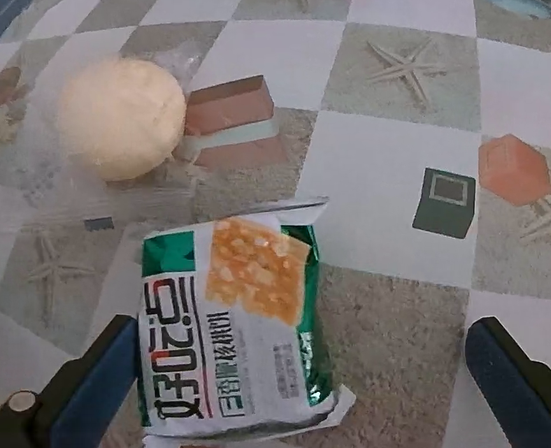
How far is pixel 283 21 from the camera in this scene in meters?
0.181

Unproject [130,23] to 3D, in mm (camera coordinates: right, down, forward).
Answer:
(-95, -126, 214)

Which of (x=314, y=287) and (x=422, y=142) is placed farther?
(x=422, y=142)

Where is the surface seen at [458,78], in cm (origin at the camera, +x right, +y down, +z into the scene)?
(7.7, -6.2, 14.5)

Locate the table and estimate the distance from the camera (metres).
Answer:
(396, 150), 0.138 metres

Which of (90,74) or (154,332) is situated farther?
(90,74)

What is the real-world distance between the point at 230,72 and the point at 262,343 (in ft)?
0.419

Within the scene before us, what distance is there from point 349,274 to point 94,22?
0.241m

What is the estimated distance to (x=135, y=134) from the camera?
13.4 cm

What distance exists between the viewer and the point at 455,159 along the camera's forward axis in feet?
0.430

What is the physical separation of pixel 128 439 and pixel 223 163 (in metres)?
0.110

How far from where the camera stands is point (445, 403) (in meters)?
0.101

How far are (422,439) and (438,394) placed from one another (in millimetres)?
15

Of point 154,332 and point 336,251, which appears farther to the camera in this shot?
point 336,251

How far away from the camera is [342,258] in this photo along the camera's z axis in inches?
4.98

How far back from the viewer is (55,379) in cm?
7.5

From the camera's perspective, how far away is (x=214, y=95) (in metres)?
0.168

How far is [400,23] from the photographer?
0.541 feet
